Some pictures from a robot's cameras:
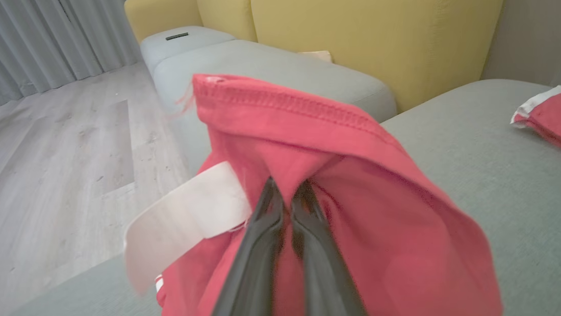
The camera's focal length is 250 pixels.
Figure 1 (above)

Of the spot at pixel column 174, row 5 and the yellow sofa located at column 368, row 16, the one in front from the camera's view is the yellow sofa located at column 368, row 16.
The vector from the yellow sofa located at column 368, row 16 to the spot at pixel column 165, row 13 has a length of 2.24 metres.
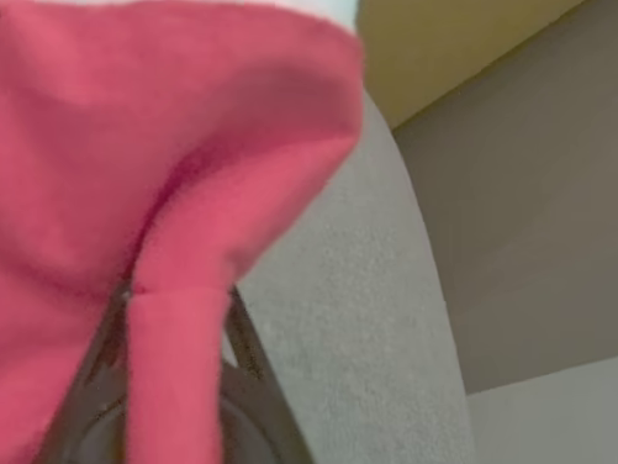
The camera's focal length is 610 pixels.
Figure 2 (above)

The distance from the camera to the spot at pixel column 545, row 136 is 0.53 metres.
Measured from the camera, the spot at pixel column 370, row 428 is 0.24 metres away.
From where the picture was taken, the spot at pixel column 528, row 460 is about 0.75 metres away.
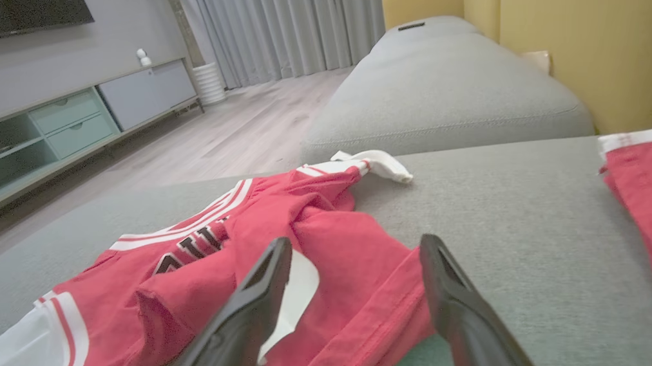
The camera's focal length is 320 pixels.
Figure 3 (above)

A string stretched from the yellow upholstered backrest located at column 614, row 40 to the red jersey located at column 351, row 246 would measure 0.63 metres.
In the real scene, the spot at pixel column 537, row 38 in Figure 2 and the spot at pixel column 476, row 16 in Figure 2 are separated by 0.08 metres, point to point.
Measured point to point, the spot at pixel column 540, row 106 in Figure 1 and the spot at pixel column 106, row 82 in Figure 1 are 3.16 metres apart.
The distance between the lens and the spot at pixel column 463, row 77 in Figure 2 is 0.56 metres.
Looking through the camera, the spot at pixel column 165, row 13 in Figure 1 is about 2.30 metres away.
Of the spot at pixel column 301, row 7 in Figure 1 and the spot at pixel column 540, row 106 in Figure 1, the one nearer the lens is the spot at pixel column 540, row 106 in Figure 1.
